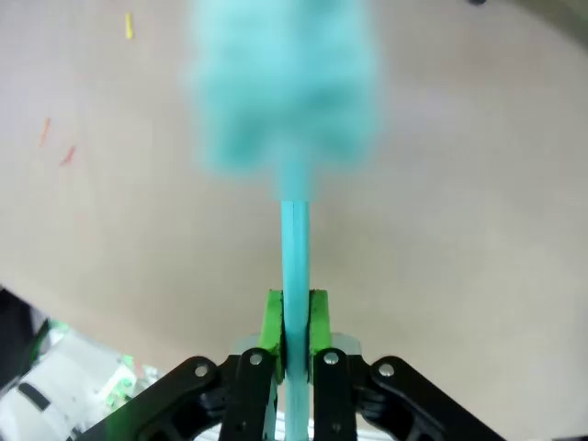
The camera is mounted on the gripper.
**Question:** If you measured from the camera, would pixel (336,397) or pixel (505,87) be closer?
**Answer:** Pixel (336,397).

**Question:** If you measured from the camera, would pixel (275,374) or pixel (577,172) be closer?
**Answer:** Pixel (275,374).

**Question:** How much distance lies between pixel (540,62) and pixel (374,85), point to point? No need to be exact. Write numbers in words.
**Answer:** Sixteen centimetres.

